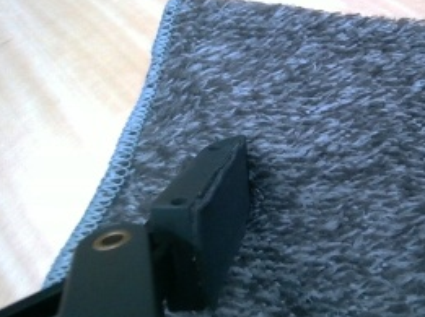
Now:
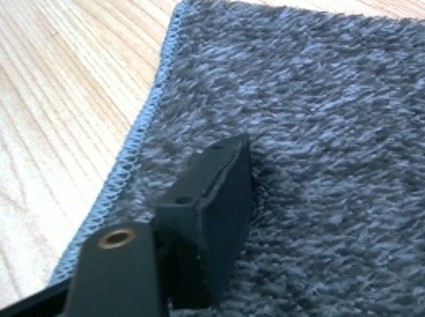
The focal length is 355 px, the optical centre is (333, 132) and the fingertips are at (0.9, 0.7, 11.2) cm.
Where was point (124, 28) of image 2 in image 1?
[80, 35]
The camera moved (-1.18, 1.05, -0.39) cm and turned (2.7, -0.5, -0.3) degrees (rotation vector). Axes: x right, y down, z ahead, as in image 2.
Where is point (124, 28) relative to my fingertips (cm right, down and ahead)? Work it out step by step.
In image 1: (80, 35)
Lens distortion: small
Without the rotation = (80, 35) rotated by (-2.7, 0.5, 0.3) degrees = (88, 52)
Parallax in x = 88 - 124 = -36 px
Pixels from centre = 88 - 333 = -245 px
Depth = (focal length * move right - pixels from centre * move ahead) / parallax = (355 * (-1.18) - (-245) * (-0.39)) / (-36) = (-418.9 - 95.55) / (-36) = -514.45 / (-36) = 14.3 cm
Right of the camera = (x - centre x) * depth / focal length = (124 - 333) * 14.3 / 355 = -8.4 cm
Down from the camera = (y - centre y) * depth / focal length = (28 - 132) * 14.3 / 355 = -4.2 cm
Offset = (right, down, depth) - fingertips = (-8.4, -4.2, 14.3) - (0.9, 0.7, 11.2) = (-9.3, -4.9, 3.1) cm
Between the fingers? no
